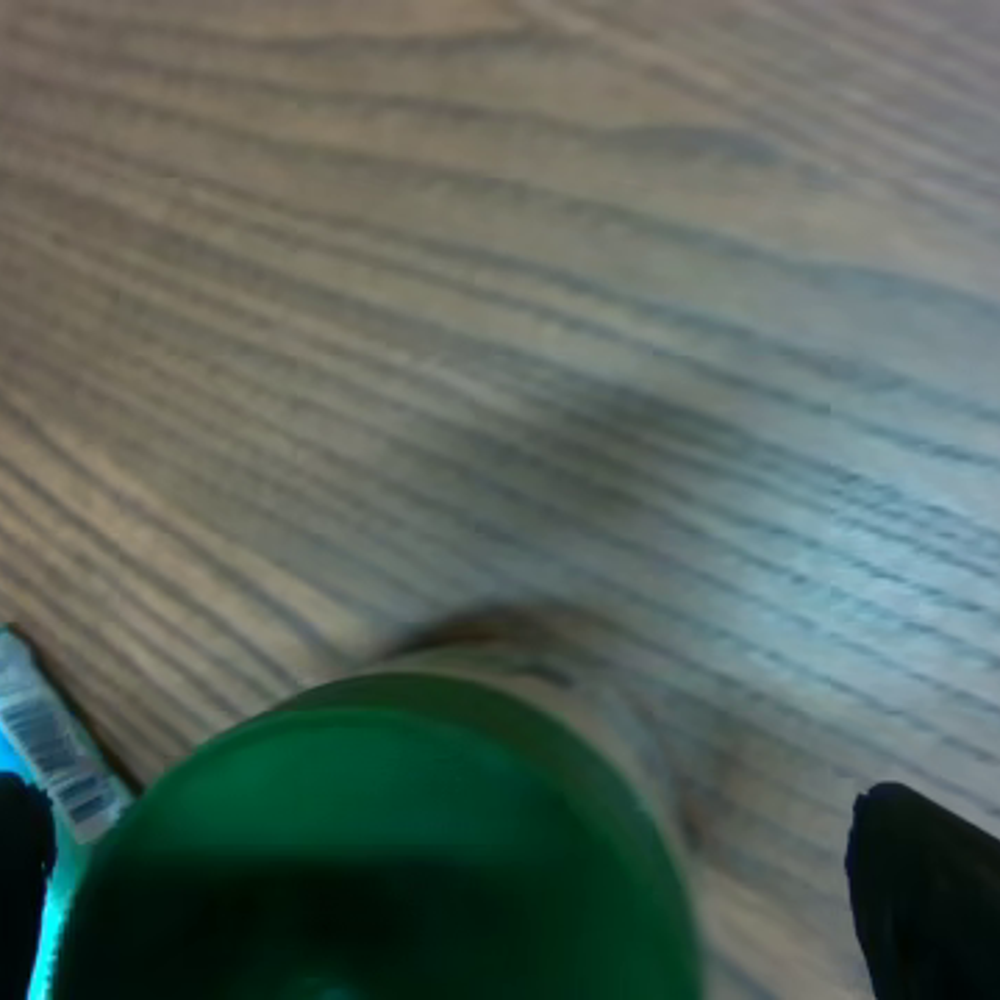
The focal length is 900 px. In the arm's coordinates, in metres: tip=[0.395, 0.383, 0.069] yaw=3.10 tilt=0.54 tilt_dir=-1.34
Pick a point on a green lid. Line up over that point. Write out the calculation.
Green lid: at (398, 845)
Spot straight below the gripper: (465, 826)
Gap right in the image ≈ -0.005 m
Gap up in the image ≈ 0.001 m
Image right, in the arm's axes = (cos(yaw), sin(yaw)) = (cos(3.10), sin(3.10)) = (-0.999, 0.042)
Image up, in the arm's axes = (-sin(yaw), cos(yaw)) = (-0.042, -0.999)
Move = gap right × image right + gap up × image up = -0.005 × (-0.999, 0.042) + 0.001 × (-0.042, -0.999) = (0.005, -0.001) m
New position = tip + move = (0.395, 0.383) + (0.005, -0.001) = (0.400, 0.382) m
Distance to move = √(0.005² + (-0.001)²) = 0.005 m
Lined up before the move (within 0.02 m)? 0.005 < 0.02, so yes
